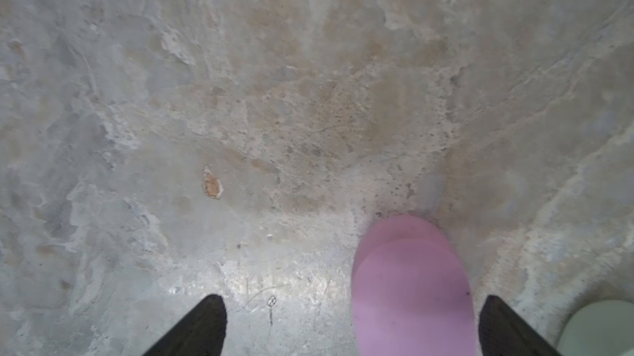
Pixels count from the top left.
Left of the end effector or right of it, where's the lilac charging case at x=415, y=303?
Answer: Right.
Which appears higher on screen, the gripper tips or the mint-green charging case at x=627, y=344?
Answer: The gripper tips.
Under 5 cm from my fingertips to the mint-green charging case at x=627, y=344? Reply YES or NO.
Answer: NO.
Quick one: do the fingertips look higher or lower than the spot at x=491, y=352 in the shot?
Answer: Higher.
